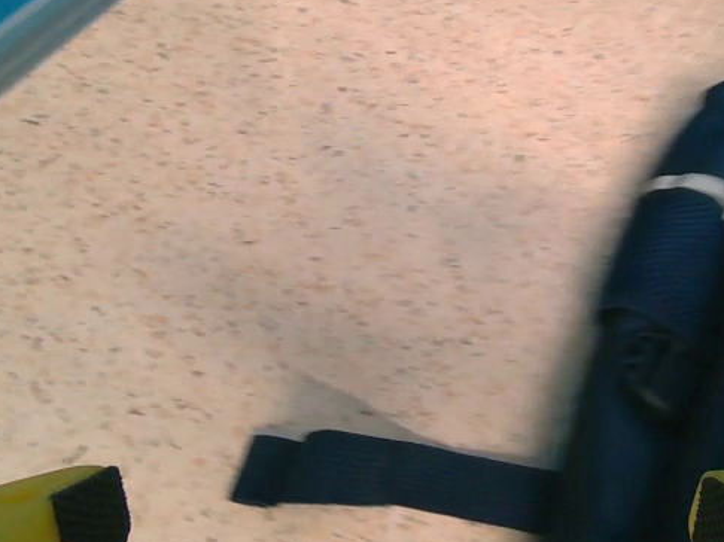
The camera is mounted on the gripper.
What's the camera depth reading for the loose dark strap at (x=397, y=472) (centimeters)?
Approx. 21.6 centimeters.
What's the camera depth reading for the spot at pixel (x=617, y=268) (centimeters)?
Approx. 25.7 centimeters.
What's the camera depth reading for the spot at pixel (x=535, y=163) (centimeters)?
Approx. 30.2 centimeters.
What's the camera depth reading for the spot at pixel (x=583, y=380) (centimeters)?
Approx. 25.0 centimeters.
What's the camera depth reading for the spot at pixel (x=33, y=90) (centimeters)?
Approx. 27.9 centimeters.
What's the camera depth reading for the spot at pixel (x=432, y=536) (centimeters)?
Approx. 21.3 centimeters.
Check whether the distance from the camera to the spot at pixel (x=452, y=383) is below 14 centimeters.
No.
